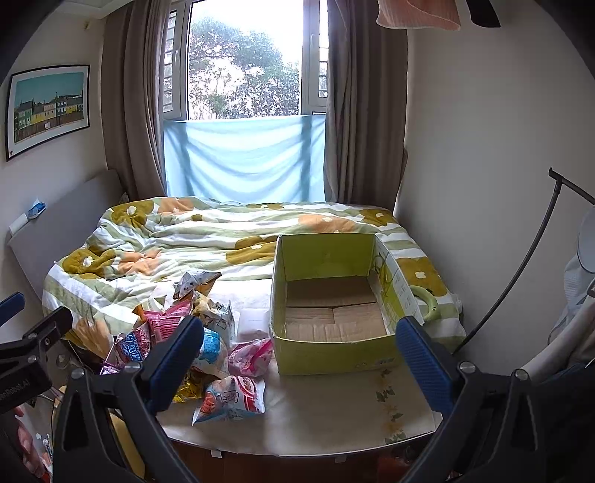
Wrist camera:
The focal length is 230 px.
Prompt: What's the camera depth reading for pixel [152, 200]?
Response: about 1.24m

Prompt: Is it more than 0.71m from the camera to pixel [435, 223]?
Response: yes

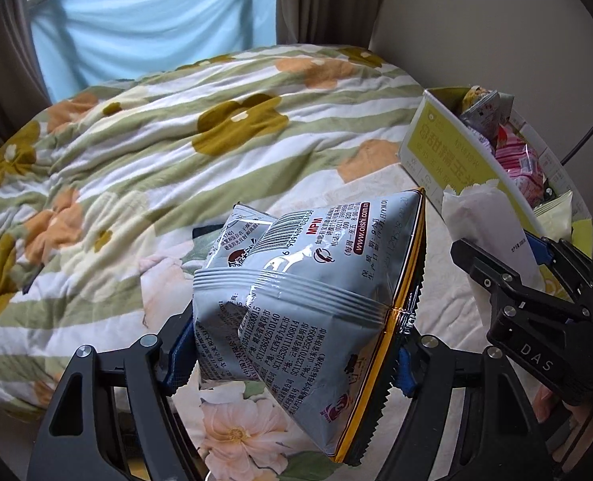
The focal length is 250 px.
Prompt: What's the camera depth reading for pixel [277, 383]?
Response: about 0.07m

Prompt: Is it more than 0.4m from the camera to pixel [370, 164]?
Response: yes

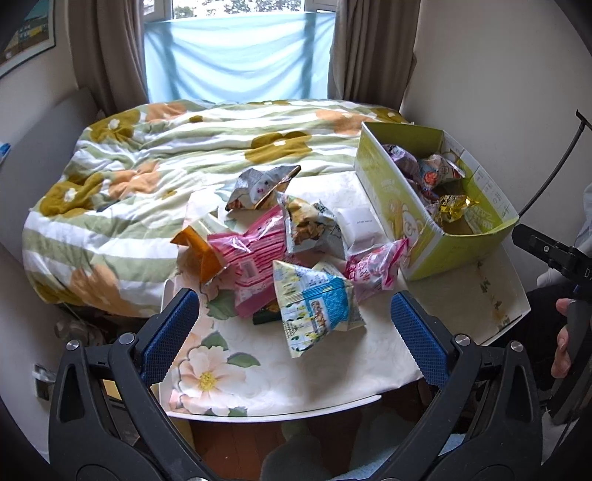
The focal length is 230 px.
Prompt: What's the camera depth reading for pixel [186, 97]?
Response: about 1.27m

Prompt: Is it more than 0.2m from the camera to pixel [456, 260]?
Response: yes

